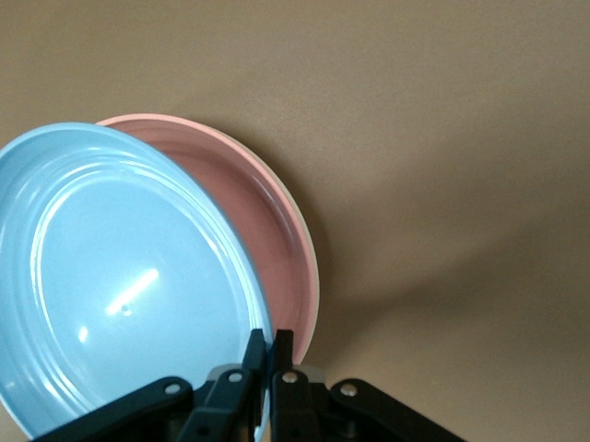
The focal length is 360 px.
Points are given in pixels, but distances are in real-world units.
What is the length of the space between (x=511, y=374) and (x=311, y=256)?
13.7cm

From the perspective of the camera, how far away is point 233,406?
10.2 centimetres

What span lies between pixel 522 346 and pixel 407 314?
0.218ft

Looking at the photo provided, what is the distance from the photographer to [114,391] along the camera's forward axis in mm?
202

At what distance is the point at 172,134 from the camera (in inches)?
8.61

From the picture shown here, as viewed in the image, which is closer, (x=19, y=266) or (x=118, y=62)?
(x=19, y=266)

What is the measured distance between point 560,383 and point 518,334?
3.6 centimetres

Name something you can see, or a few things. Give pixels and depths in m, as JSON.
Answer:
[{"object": "blue plate", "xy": [129, 295], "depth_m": 0.193}, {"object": "pink plate", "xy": [267, 230], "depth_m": 0.224}]

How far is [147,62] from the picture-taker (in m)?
0.235

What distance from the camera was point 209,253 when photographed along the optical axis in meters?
0.176

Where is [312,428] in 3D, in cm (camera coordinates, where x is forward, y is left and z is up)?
(8.9, -0.4, -5.2)

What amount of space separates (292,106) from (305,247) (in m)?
0.086

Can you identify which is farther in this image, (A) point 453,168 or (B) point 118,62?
(B) point 118,62

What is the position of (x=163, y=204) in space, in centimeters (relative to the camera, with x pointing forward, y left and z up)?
(17.7, 6.6, 0.9)

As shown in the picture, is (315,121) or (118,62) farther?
(118,62)

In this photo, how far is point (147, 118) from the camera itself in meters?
0.213

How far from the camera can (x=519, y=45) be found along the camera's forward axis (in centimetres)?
18.5

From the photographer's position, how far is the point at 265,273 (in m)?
0.225
